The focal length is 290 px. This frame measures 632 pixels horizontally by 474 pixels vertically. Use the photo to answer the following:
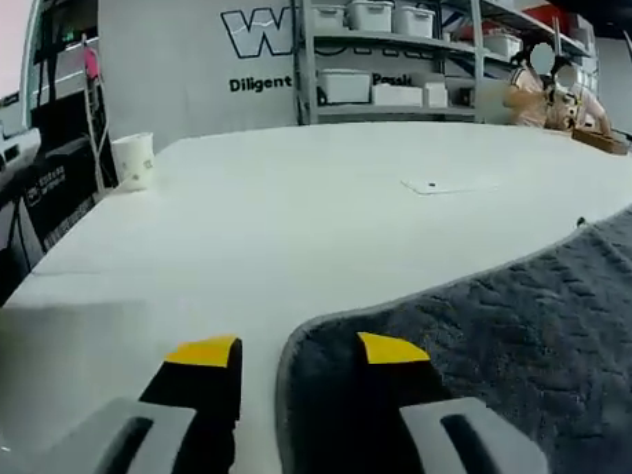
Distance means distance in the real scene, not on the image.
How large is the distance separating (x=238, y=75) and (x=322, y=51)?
77.2 cm

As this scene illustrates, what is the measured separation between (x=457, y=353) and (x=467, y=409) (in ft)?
0.26

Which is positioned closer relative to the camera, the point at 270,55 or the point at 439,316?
the point at 439,316

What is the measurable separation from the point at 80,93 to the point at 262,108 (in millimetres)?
1754

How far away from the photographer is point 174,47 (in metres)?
1.83

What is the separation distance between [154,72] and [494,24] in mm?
3665

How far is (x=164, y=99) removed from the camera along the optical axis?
2005 millimetres

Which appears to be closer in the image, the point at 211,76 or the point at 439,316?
the point at 439,316

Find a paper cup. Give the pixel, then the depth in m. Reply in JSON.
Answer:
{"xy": [134, 160], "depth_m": 0.368}

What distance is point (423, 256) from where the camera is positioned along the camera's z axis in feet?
0.73

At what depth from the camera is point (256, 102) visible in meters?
2.28

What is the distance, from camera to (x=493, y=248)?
8.77 inches

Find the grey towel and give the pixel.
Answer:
(536,320)

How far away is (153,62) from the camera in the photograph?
1.82 meters

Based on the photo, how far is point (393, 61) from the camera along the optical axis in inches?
92.65

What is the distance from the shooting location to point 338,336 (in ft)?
0.49

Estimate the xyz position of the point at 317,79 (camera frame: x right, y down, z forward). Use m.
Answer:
(0.028, -1.235, 2.056)

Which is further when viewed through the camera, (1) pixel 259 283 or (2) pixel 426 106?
(2) pixel 426 106

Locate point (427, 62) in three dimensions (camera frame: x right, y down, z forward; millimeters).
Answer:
(1179, -1725, 2417)
